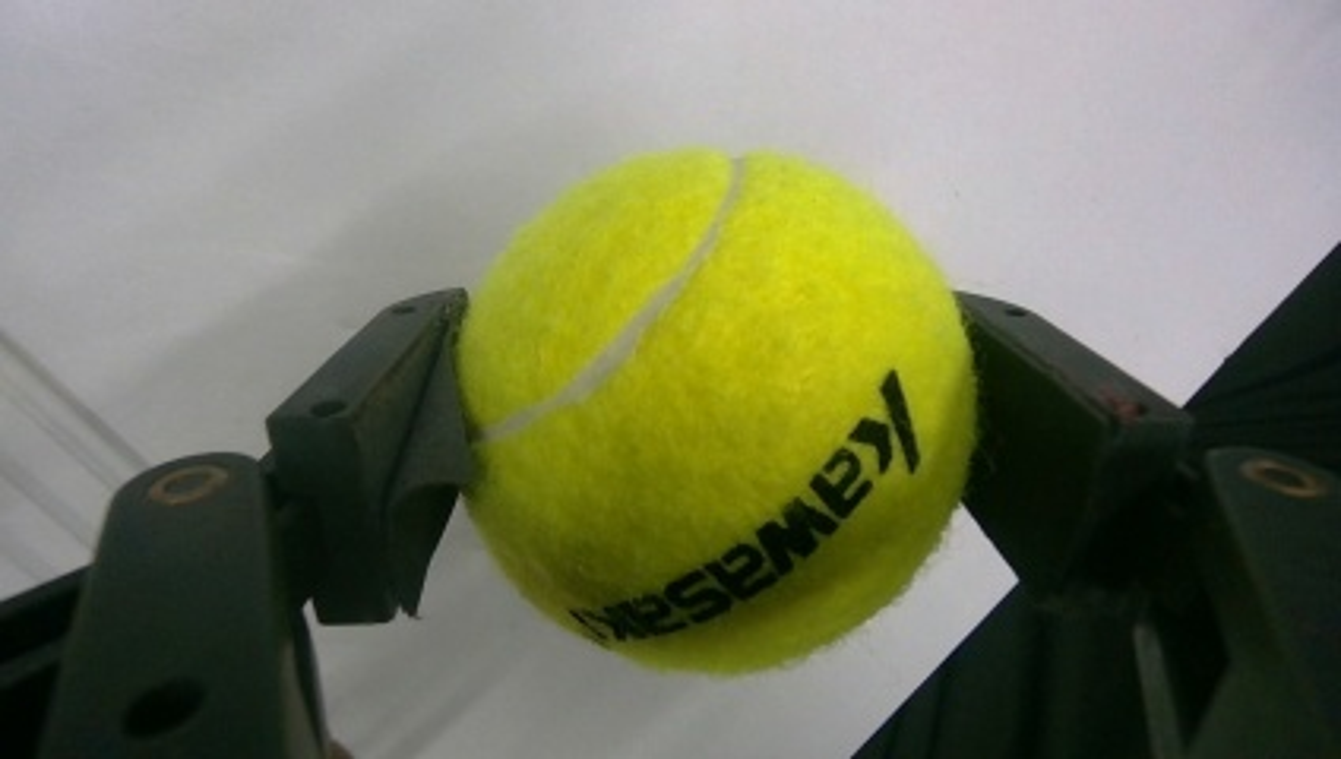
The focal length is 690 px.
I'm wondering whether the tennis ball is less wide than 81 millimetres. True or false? True.
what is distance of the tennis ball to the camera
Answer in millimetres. 60
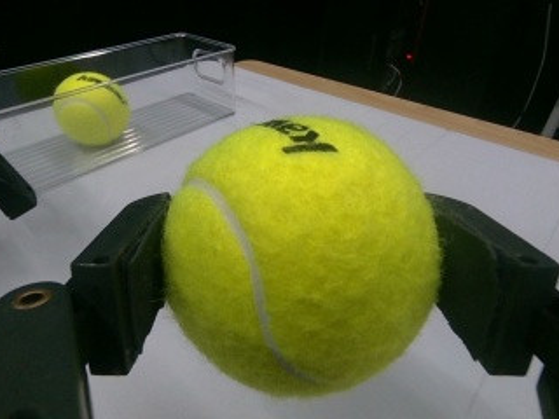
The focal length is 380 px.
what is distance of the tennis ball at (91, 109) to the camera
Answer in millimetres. 309
